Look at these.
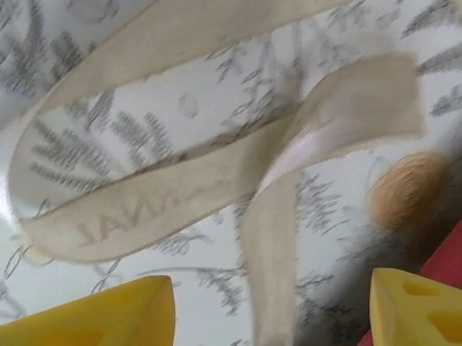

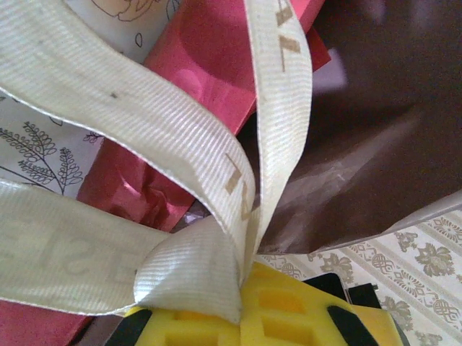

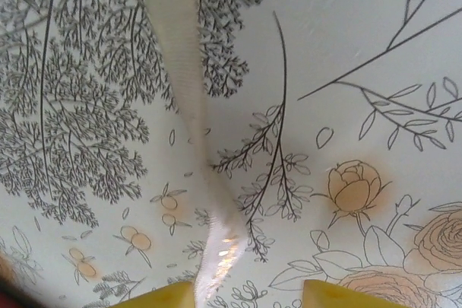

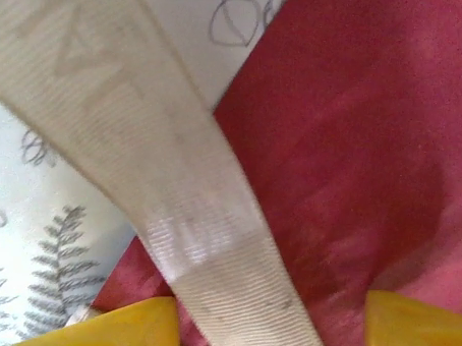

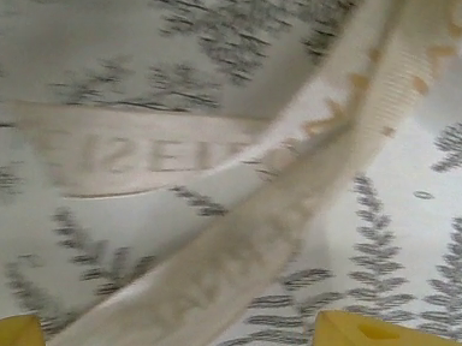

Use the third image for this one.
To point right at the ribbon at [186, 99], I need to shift 19 mm to the left and 56 mm up.
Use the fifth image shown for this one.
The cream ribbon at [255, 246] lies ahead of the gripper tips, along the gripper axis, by 26 mm.
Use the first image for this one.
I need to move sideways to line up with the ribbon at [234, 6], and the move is 10 mm to the left.
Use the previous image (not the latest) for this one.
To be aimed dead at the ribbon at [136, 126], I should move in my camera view up.
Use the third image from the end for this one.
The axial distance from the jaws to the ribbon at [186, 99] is 23 mm.
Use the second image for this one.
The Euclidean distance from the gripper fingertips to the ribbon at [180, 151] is 52 mm.
